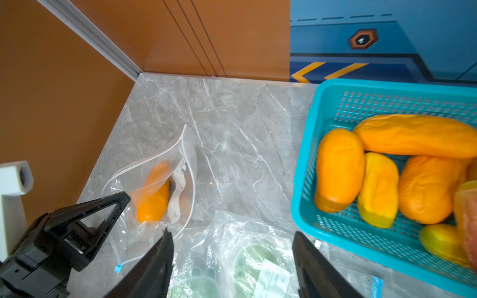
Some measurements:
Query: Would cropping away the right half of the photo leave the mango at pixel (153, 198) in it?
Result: yes
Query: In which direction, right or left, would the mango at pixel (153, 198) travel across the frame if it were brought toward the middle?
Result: right
